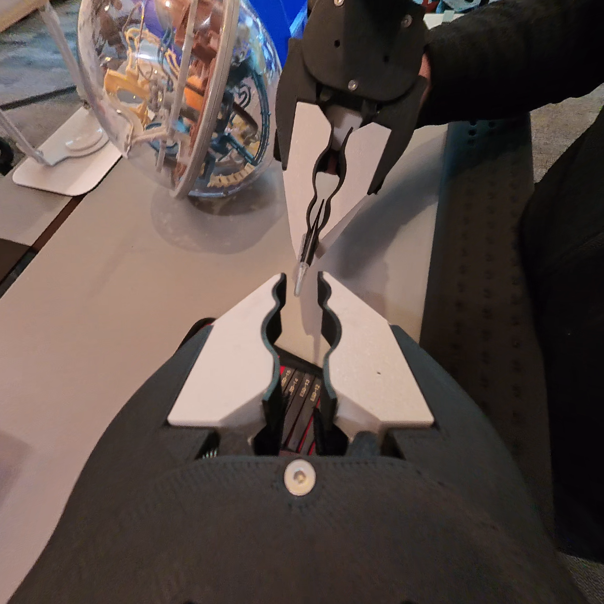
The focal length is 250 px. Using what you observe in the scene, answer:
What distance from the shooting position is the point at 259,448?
218mm

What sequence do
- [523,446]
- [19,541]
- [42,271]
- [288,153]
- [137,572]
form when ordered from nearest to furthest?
[137,572] < [288,153] < [523,446] < [19,541] < [42,271]

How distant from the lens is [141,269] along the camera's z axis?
0.319m

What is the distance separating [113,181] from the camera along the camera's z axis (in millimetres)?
393

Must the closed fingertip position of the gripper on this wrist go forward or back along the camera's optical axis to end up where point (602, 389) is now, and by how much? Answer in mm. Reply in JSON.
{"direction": "forward", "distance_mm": 26}

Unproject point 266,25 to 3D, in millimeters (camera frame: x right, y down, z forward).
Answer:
(-58, -459, 420)

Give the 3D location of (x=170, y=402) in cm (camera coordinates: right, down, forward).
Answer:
(-3.5, 2.7, 6.7)

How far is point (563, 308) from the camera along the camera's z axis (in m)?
0.201

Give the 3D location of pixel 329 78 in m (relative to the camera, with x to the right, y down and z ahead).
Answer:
(0.017, -0.135, 0.154)

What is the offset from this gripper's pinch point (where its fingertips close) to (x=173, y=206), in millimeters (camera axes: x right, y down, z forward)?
(-183, -121, 208)

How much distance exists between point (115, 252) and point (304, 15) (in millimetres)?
526

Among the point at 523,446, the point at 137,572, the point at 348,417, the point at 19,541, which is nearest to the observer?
the point at 137,572

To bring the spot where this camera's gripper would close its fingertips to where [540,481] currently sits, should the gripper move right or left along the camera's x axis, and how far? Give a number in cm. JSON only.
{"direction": "right", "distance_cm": 17.3}

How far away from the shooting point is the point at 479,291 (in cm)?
24.7

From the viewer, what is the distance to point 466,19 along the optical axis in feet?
0.738

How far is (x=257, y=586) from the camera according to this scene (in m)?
0.037

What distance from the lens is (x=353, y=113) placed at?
17.4 cm

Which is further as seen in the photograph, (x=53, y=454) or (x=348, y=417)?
(x=53, y=454)

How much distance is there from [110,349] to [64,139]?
0.420 metres

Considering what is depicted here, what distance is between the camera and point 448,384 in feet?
0.237

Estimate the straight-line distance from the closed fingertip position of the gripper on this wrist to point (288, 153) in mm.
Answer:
85

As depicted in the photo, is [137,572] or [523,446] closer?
[137,572]

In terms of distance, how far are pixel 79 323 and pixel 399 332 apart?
35.9cm

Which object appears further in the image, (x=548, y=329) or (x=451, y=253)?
(x=451, y=253)

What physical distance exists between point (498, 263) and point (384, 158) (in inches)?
7.08

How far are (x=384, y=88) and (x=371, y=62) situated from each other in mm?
16
